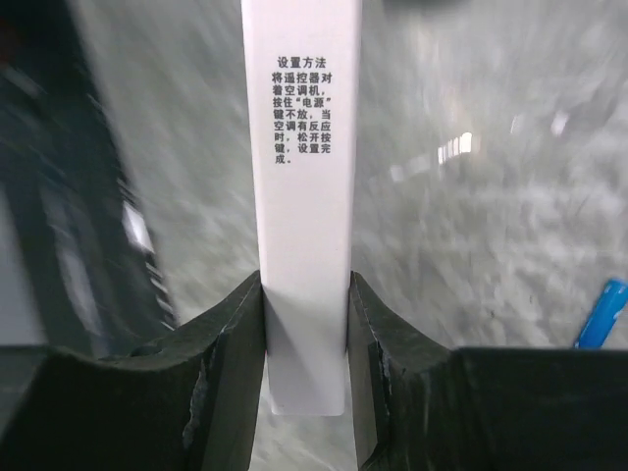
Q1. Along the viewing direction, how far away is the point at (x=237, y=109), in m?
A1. ~0.244 m.

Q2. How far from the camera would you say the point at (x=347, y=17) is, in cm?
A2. ~9.7 cm.

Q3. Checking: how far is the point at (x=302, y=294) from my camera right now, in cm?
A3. ~12.8 cm.

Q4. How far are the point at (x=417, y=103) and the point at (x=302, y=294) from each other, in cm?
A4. ~13.8 cm.

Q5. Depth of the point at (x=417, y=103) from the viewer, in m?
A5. ~0.212 m.

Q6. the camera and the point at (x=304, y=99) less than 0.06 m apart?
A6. No.

